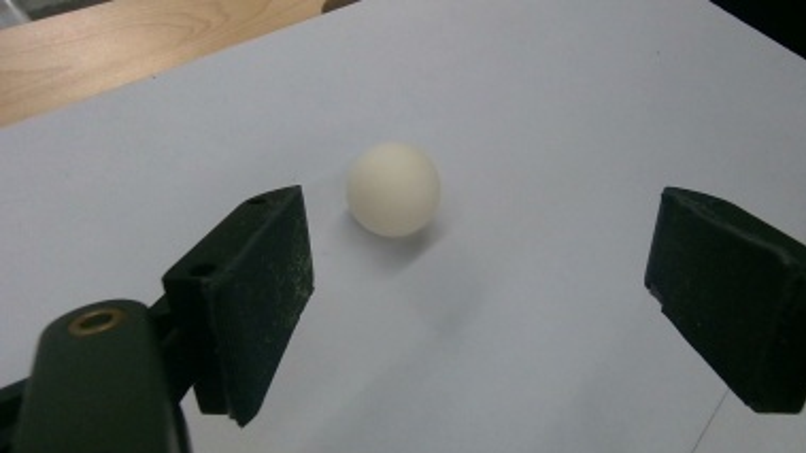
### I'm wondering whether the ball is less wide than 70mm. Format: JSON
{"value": true}

